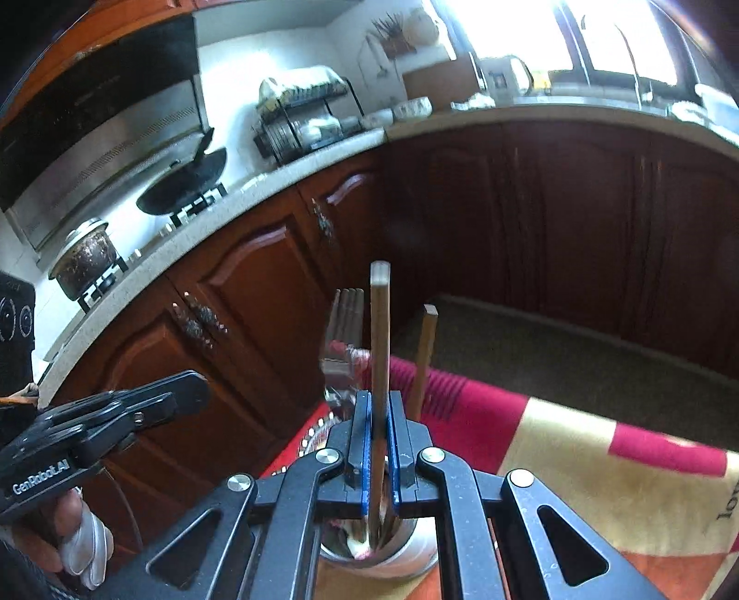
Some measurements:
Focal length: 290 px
Q: i need the depth for point (200, 267)
(in cm) No need to be exact. Format: JSON
A: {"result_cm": 55}
Q: Point (401, 235) is how far from the camera, in cm? No need to be exact. Format: JSON
A: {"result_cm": 100}
Q: Please compare point (413, 346) and point (163, 482) and say which is nearer to the camera. Format: JSON
A: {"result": "point (163, 482)"}
Q: What's the camera's distance to point (550, 384), in cm? No need to be exact. Format: JSON
A: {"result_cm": 76}
Q: Give me the range from the camera to point (252, 103). (in cm) No need to be exact. Format: JSON
A: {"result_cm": 89}
Q: What's the distance between point (252, 103) and point (401, 235), in cm? No need to be exact. Format: JSON
A: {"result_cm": 93}
Q: what is distance of point (184, 486) to the camera
(in cm) No need to be exact. Format: JSON
A: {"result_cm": 60}
